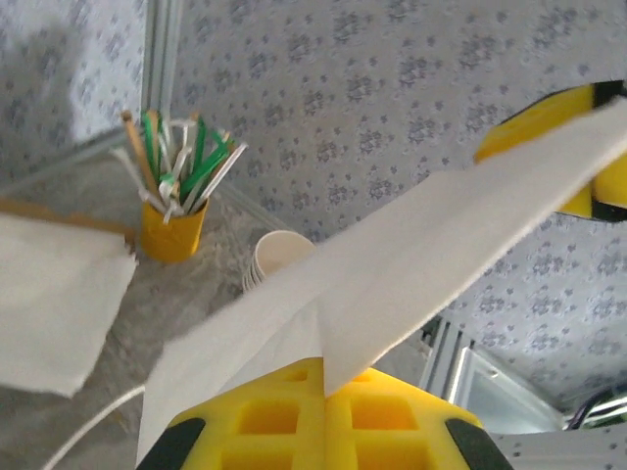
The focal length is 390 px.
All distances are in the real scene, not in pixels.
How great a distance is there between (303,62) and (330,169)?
0.187m

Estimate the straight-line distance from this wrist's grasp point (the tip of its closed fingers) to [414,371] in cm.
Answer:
63.3

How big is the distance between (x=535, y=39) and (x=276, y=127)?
42.0 centimetres

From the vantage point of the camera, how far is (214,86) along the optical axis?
2.350ft

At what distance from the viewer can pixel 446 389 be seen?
2.200 ft

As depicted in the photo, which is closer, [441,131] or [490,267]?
[441,131]

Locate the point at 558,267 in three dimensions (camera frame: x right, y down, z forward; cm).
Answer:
(38.3, 5.1, 60.6)

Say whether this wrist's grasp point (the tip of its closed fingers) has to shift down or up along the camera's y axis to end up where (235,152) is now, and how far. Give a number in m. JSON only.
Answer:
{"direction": "up", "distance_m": 0.149}

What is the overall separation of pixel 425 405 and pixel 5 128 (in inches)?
27.87

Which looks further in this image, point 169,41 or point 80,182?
point 169,41

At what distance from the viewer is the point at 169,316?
563 mm

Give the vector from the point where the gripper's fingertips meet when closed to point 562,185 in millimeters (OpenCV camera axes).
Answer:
(59, -47, 1)

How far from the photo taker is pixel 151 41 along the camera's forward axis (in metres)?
0.682

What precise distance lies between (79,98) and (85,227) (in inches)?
9.42

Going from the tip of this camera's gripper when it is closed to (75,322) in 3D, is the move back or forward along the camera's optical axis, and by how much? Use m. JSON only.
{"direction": "forward", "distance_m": 0.358}

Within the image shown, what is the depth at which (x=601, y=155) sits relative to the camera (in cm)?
9.5

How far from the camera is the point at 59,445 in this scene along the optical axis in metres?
0.426

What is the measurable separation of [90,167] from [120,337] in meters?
0.327

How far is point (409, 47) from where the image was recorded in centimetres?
52.9

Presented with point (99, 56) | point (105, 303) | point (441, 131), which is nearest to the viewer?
point (105, 303)

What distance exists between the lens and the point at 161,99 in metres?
0.775

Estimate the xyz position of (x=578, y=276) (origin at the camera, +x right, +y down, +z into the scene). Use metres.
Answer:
(0.411, 0.065, 0.600)

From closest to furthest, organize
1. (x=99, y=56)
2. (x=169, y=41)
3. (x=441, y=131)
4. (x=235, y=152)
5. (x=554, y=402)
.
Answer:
(x=235, y=152) → (x=441, y=131) → (x=99, y=56) → (x=169, y=41) → (x=554, y=402)

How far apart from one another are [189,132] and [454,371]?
603 millimetres

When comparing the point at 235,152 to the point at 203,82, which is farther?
the point at 203,82

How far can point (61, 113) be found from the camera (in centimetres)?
62.3

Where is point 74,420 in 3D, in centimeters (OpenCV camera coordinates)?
(-28.5, 21.7, 44.5)
